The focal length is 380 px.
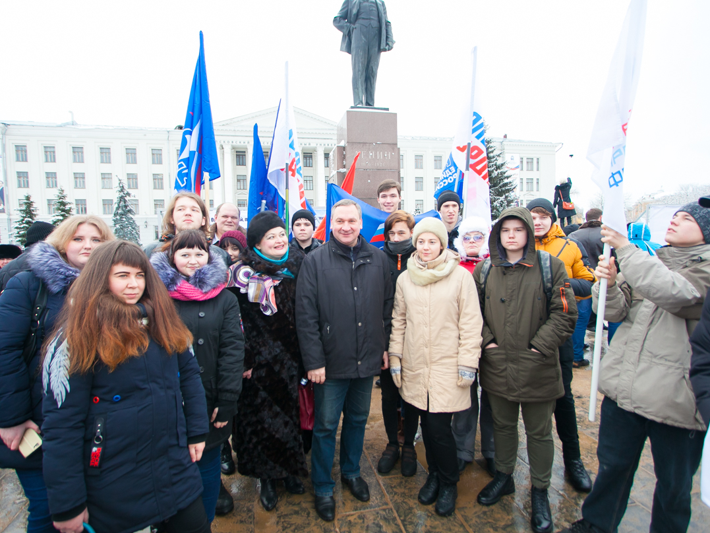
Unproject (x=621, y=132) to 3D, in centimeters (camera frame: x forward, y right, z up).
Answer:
(224, 157, 79)

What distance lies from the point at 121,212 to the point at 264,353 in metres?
38.2

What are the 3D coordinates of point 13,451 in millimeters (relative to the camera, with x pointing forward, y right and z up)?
(1733, -1561, -845)

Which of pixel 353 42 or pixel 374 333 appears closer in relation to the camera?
pixel 374 333

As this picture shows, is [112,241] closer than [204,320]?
Yes

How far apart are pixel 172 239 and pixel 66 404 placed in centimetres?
120

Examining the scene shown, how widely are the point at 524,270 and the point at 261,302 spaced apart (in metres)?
1.76

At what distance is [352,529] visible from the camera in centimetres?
238

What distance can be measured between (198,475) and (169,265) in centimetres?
114

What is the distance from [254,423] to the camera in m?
2.69

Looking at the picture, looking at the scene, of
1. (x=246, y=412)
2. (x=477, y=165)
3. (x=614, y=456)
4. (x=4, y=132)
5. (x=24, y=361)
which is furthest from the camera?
(x=4, y=132)

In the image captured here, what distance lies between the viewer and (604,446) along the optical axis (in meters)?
2.18

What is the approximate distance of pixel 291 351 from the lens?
275 centimetres

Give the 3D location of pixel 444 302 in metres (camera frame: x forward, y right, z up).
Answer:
(2.53, 0.59, -0.24)

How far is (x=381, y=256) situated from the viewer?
2.78m

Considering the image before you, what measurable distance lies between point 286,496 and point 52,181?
58782 millimetres

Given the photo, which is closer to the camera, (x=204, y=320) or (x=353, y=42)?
(x=204, y=320)

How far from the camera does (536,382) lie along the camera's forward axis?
2.41 meters

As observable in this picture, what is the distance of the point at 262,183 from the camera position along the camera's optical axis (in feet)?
16.8

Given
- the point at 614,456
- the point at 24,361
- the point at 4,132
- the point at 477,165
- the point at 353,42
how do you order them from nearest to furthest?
the point at 24,361 → the point at 614,456 → the point at 477,165 → the point at 353,42 → the point at 4,132

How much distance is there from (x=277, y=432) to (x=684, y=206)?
9.22ft

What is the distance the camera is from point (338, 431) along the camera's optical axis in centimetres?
376

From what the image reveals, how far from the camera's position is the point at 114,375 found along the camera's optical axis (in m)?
1.63
